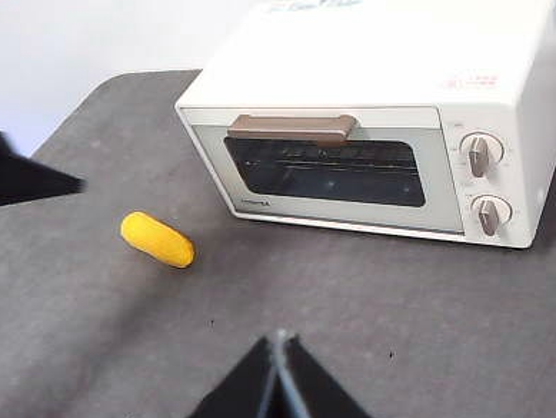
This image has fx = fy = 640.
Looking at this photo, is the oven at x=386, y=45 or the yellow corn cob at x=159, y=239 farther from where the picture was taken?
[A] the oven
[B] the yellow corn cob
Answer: B
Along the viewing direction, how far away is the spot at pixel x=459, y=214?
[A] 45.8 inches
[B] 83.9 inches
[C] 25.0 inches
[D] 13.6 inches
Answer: C
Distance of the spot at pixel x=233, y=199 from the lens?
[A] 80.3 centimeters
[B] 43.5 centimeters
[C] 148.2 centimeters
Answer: A
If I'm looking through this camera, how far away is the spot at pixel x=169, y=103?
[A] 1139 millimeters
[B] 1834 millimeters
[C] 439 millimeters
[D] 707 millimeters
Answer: A
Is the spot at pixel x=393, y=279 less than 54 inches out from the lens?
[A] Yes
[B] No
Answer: A
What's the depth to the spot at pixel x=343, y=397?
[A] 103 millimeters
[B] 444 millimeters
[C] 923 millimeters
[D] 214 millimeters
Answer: A
